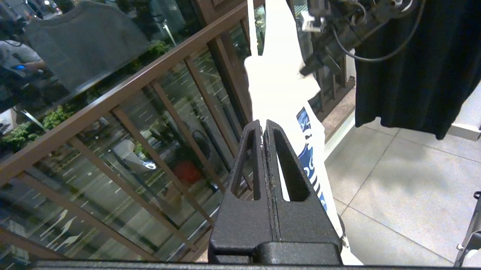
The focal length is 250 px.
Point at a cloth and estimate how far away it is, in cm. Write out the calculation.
Position in the image: (87, 41)
Endpoints: (43, 59), (130, 20)
Span in the image = sqrt((130 - 43)^2 + (59 - 20)^2) = 95 px
True span ≈ 22.7 cm
Depth = focal length * true span / span in the image = 250 * 22.7 / 95 = 59.7 cm
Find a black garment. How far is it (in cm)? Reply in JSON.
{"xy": [416, 86], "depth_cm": 79.6}
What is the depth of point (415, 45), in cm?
71.7
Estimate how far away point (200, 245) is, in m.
1.06
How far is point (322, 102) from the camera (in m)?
1.39
